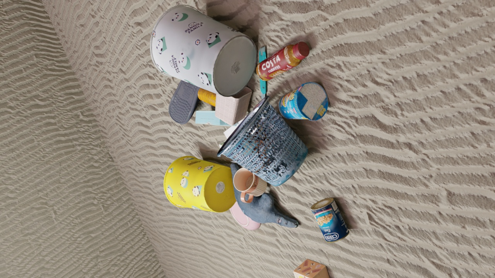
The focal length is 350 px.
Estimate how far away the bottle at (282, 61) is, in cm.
94.1
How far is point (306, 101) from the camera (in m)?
0.887
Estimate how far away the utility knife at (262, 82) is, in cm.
105.5
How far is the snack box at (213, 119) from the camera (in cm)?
129.2
